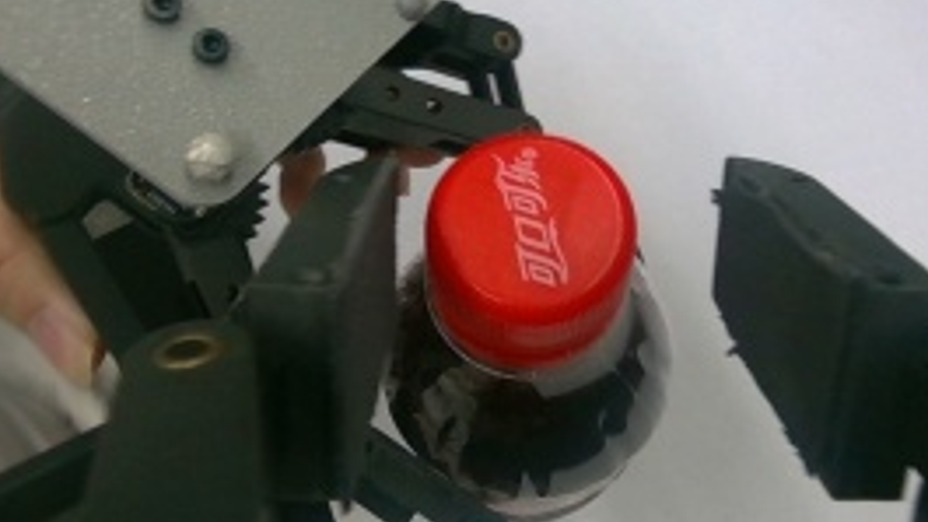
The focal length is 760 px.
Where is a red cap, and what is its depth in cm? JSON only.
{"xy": [530, 253], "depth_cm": 9.0}
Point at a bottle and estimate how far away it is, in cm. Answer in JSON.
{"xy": [534, 348], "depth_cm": 9.4}
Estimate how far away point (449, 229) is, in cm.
9.1
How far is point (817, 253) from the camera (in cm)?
9.6
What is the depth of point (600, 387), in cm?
13.3
